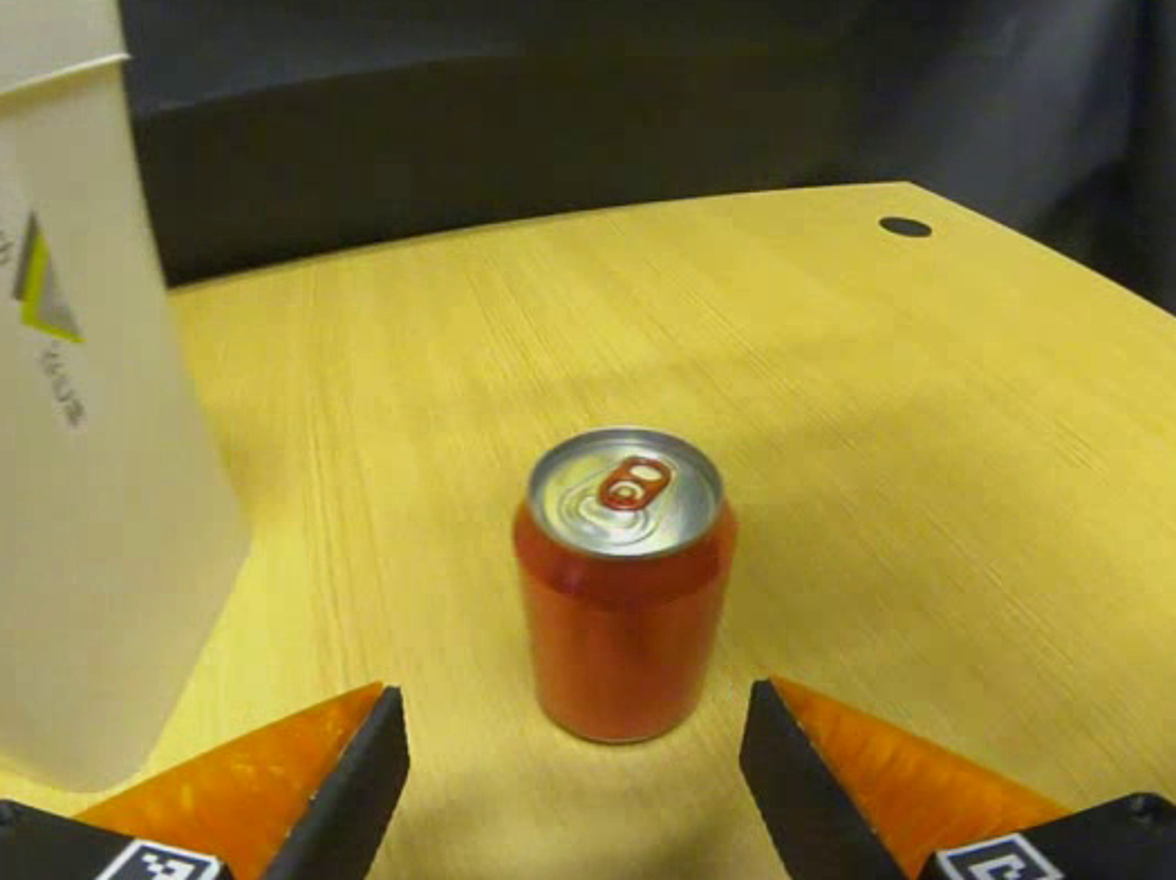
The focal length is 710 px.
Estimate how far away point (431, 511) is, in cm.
32.1
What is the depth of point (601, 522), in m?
0.171
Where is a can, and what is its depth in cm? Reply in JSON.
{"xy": [626, 583], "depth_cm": 16.3}
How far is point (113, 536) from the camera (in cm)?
19.6
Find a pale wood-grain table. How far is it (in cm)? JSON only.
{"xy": [1060, 484], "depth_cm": 32.5}
